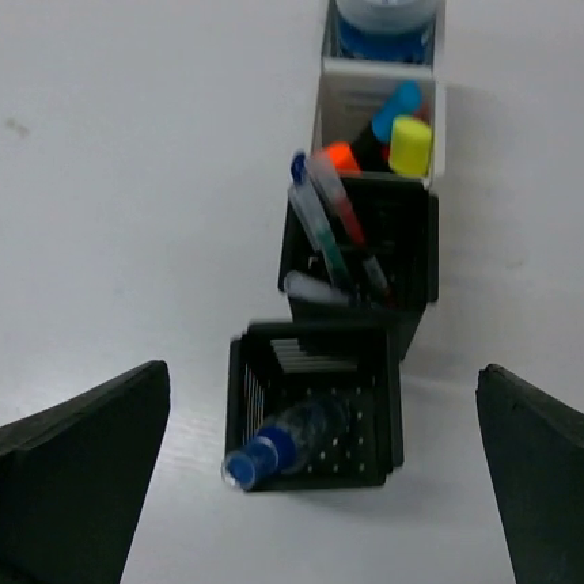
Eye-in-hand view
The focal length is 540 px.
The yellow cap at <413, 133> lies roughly 9in from the fingertips.
